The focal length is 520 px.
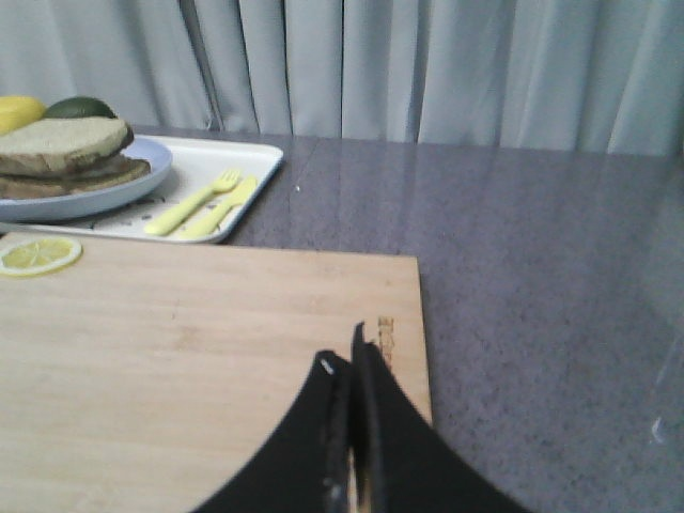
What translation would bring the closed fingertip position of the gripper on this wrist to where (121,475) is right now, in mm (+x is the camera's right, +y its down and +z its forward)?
(-99, 70, 119)

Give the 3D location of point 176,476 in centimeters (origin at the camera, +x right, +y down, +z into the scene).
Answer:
(-7.2, 10.3, 23.6)

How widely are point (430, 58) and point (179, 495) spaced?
0.620 m

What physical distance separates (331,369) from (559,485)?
0.211m

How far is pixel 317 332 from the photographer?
1.072 feet

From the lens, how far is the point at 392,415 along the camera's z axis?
84mm

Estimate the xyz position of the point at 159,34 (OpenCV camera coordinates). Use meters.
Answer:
(-0.242, -0.284, 0.719)

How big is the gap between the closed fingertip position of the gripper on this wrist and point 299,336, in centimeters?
21.0

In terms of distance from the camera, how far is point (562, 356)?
0.340 metres

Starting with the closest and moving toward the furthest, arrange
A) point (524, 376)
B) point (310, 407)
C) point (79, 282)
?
point (310, 407), point (524, 376), point (79, 282)

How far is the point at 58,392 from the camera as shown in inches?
10.95

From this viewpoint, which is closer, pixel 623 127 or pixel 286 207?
pixel 286 207

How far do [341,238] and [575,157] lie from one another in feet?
1.328

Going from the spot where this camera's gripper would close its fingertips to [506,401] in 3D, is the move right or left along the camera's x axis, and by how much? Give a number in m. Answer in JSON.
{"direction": "right", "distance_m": 0.093}

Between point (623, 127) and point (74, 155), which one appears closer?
point (74, 155)

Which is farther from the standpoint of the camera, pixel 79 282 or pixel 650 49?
pixel 650 49

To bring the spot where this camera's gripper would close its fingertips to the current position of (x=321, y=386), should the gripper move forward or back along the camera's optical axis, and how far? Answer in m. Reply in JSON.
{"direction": "back", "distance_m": 0.022}

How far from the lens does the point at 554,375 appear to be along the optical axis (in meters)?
0.325

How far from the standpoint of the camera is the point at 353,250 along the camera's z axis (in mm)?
457

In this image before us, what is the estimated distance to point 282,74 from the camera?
0.732m

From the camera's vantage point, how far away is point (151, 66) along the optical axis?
29.81 inches

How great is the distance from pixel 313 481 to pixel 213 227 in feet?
1.383

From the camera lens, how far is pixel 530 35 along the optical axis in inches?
26.44

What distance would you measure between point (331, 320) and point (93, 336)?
0.145m

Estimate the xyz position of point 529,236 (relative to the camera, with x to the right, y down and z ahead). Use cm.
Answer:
(17.8, -0.7, 49.3)

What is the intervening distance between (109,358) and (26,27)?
647 millimetres

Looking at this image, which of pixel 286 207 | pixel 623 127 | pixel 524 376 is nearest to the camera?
pixel 524 376
